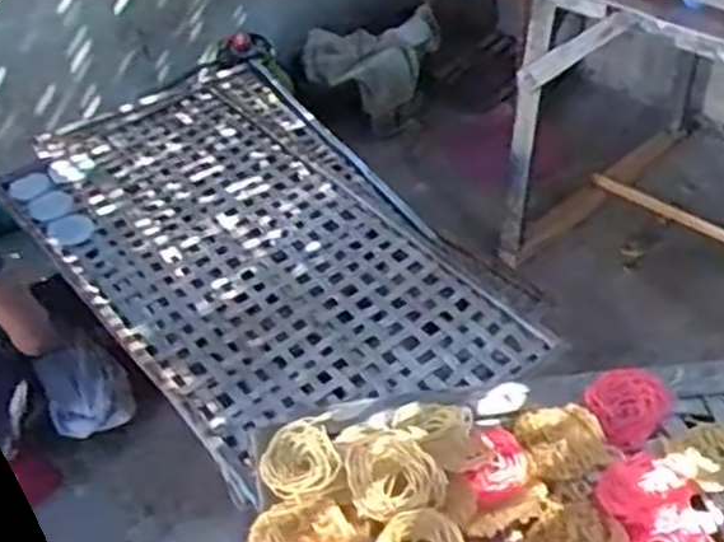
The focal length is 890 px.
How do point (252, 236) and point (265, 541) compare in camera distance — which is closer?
point (265, 541)

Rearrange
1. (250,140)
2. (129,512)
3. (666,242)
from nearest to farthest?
(129,512) < (250,140) < (666,242)

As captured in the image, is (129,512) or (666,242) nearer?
(129,512)

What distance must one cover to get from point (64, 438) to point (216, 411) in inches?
15.71

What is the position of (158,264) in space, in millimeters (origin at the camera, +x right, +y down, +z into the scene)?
(-354, -12, 1543)

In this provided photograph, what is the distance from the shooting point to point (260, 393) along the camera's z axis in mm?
1381

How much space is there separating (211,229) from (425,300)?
0.413m

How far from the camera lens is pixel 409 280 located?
1555 mm

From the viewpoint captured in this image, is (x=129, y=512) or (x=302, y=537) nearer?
(x=302, y=537)

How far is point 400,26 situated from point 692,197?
85.5cm

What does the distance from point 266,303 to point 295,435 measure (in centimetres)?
87.2

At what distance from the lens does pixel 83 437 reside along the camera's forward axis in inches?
62.71

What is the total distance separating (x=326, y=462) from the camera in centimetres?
62.9

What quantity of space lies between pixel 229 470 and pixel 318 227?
517mm

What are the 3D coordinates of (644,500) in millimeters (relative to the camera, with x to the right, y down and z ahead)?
(194, 158, 613)

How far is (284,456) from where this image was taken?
65.1 cm

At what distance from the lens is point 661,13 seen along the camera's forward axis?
60.76 inches

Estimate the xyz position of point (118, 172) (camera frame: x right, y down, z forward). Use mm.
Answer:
(-469, -190, 1716)

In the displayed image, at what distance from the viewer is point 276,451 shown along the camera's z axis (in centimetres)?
65.5

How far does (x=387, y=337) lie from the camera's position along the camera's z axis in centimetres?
147.9

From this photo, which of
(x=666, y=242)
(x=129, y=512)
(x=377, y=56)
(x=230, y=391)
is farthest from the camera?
(x=377, y=56)

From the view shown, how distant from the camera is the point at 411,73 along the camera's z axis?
226.4 cm

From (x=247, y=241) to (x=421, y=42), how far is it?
37.15 inches
